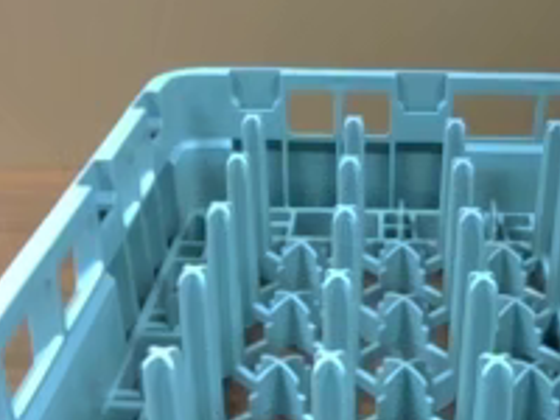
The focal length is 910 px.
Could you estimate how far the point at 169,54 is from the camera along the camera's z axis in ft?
2.014

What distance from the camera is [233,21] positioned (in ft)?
1.969

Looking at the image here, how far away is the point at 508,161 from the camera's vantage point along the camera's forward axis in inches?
19.71

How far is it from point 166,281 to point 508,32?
0.281 m

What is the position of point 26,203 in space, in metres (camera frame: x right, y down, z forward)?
(-0.158, -0.005, 0.602)

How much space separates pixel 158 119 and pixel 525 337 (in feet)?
0.709

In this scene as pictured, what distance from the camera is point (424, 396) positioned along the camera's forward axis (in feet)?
1.201

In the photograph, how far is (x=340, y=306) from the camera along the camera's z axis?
0.378 meters

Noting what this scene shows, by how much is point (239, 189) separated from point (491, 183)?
0.149 meters

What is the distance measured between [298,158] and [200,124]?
0.057 m

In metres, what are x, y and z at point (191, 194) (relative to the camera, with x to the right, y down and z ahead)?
(-0.046, -0.009, 0.511)

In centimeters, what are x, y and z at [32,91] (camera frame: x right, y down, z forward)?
(-16.3, -8.0, 63.5)

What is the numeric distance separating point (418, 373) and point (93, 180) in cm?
15.5

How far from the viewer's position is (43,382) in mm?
327

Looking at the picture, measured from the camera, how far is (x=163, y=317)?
1.471 feet

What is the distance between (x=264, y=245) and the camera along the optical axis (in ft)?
1.546

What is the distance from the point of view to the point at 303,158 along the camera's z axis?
20.13 inches
